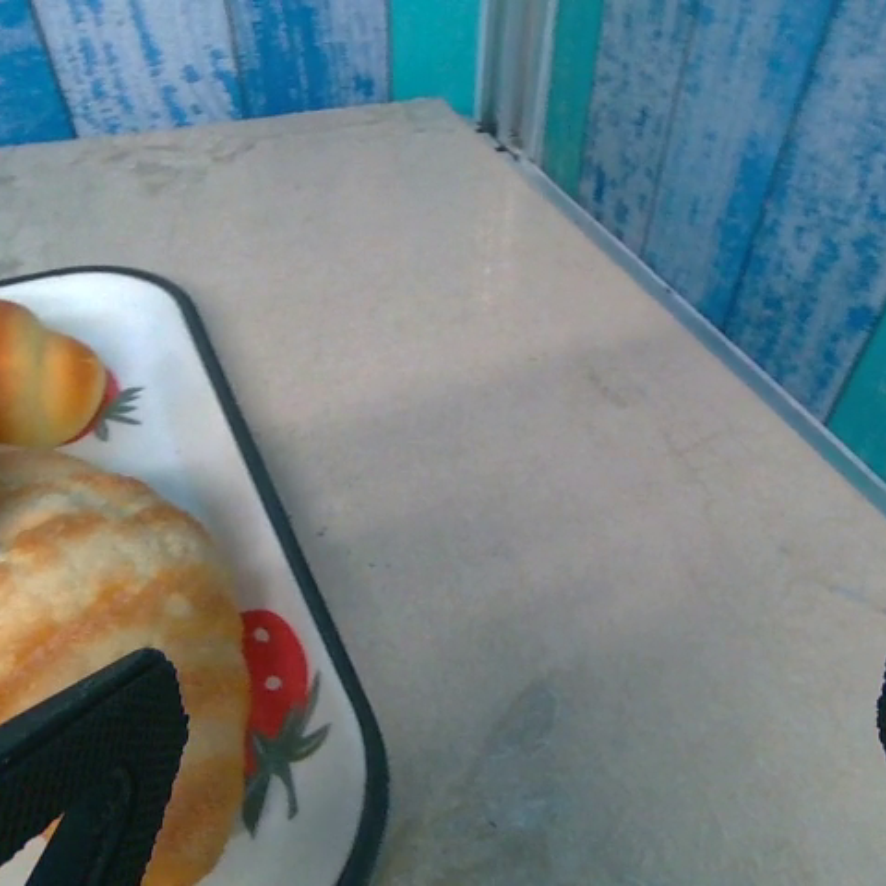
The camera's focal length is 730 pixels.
- how far to strafe and how far to raise or lower to aim at the strawberry tray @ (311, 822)
Roughly is fine. Answer in a sentence.
- Getting the TCP in line with the strawberry tray takes 5 cm left and 8 cm down.
- In this picture, how far from the camera is the strawberry tray? Roughly is fine. Answer in a sentence.
- The strawberry tray has a depth from the camera of 17 cm.
